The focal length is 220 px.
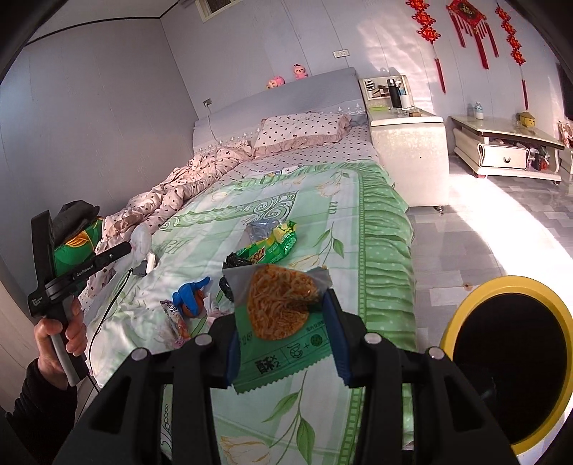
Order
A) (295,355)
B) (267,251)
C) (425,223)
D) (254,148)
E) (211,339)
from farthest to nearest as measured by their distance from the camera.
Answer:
(254,148)
(425,223)
(267,251)
(295,355)
(211,339)

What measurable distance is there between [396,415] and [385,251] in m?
0.39

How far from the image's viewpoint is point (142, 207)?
1202mm

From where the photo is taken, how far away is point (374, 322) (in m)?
0.29

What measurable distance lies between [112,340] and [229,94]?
106.53 inches

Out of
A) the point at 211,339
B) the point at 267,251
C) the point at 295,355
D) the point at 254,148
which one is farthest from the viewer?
the point at 254,148

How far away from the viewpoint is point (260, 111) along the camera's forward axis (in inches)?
75.60

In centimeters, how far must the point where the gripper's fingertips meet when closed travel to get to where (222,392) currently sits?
24.2

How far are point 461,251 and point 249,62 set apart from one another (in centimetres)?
263.8

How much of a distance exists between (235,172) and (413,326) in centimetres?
157.2

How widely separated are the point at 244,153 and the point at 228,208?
1.11 meters

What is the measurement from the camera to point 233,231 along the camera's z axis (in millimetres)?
694

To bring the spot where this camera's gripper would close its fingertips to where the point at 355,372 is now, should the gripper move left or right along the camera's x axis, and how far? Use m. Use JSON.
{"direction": "right", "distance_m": 0.022}

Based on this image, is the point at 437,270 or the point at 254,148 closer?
the point at 437,270

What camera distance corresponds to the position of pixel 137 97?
1555 mm

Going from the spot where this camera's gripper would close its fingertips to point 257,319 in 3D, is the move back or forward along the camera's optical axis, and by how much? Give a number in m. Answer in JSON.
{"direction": "back", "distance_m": 0.026}

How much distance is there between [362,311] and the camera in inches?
12.13

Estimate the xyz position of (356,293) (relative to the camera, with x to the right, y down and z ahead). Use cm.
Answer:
(11.2, 8.0, 33.6)

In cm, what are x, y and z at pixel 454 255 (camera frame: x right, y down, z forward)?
(85.3, 6.1, 87.4)

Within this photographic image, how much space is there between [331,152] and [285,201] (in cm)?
71.5

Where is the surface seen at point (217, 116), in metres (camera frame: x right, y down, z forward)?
(-0.805, -1.487, 2.172)

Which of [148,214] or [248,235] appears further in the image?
[148,214]

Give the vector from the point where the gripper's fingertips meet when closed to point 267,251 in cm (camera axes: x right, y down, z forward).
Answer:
(-3.9, -2.2, 31.1)

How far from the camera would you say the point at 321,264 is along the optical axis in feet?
1.36

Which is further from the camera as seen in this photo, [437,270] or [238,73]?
[238,73]

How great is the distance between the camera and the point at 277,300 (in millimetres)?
109

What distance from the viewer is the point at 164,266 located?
2.176 feet
